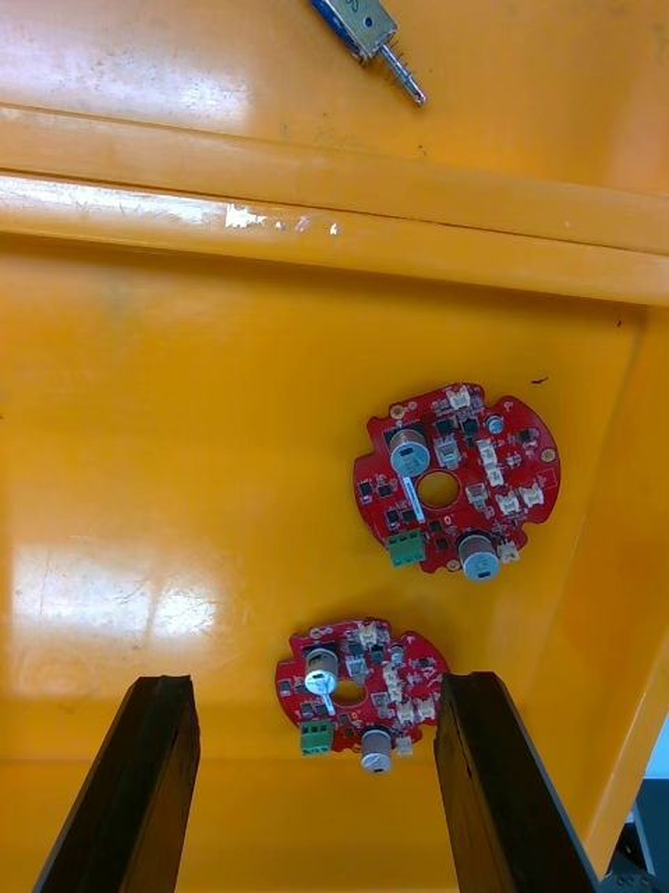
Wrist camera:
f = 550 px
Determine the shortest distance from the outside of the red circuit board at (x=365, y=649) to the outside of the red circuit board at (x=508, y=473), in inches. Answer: 1.3 in
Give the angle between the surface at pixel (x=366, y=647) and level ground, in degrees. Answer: 10°
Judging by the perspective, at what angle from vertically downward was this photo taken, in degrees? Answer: 22°
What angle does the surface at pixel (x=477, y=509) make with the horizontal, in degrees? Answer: 25°
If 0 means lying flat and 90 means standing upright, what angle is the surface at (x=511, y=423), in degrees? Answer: 1°
